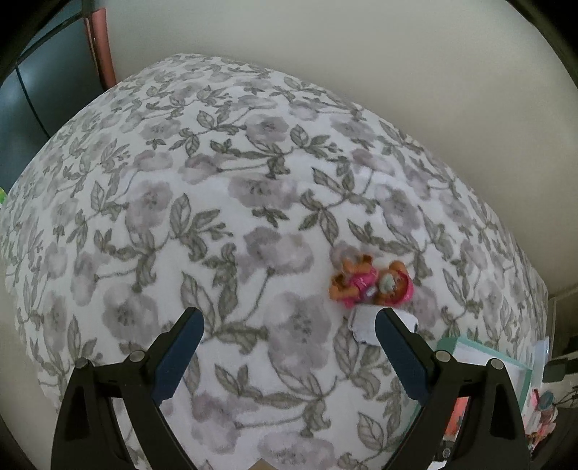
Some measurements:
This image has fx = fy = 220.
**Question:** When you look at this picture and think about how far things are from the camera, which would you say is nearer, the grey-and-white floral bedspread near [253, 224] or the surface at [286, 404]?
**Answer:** The surface at [286, 404].

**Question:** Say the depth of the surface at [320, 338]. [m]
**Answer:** 0.186 metres.

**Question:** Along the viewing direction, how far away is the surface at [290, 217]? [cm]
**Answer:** 22.9 centimetres.

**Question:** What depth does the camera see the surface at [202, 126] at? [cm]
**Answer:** 27.2 centimetres.

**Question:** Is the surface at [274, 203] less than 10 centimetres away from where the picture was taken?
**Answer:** No.

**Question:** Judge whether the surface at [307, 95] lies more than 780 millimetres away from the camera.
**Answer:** No.

